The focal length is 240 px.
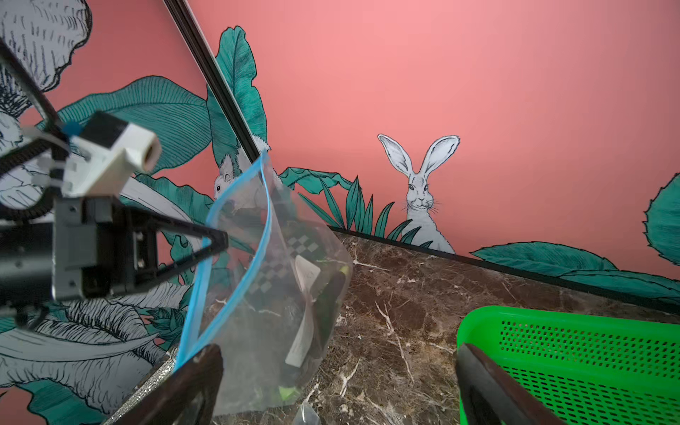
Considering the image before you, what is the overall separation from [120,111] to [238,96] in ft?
0.912

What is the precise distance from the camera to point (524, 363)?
0.391 meters

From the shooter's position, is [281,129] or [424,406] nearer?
[424,406]

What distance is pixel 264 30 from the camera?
529 mm

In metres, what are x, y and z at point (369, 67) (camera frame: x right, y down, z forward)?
(0.063, -0.270, 0.456)

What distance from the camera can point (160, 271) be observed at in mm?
193

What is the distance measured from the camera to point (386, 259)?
63.9 centimetres

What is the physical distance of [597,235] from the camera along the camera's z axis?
415 mm

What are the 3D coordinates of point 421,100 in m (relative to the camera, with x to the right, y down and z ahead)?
(0.158, -0.205, 0.441)

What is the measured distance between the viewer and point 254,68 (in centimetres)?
60.3

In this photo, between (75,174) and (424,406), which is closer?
(75,174)

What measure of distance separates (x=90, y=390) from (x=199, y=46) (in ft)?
2.722

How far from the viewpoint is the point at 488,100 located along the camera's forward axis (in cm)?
38.5

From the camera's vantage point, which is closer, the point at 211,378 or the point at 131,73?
the point at 211,378

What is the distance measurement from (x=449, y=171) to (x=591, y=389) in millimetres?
385

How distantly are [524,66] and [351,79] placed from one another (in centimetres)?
28.8

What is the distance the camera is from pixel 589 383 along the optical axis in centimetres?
35.6
